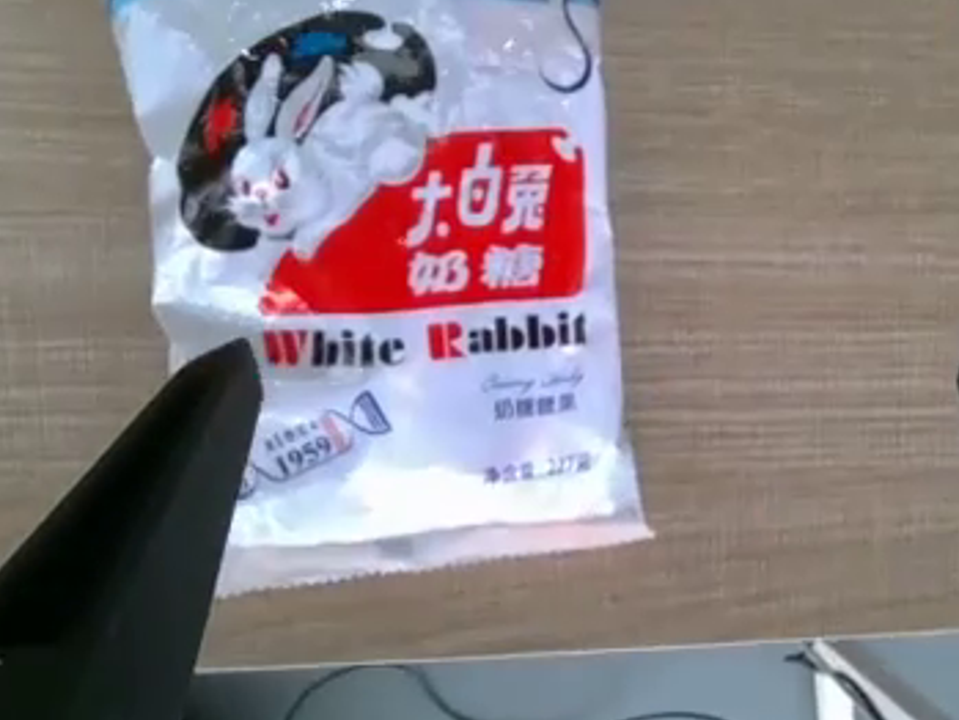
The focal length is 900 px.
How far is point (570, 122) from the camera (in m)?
0.241
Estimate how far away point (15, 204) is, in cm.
25.8
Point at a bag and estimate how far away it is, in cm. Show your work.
Location: (364, 53)
Edge pixels: (154, 255), (609, 227)
Span in the image = √((609 - 154)² + (255 - 227)²) = 456 px
Real span ≈ 12.4 cm
Depth = focal length × real span / span in the image = 900 × 12.4 / 456 = 24.5 cm
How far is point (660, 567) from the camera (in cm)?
29.6
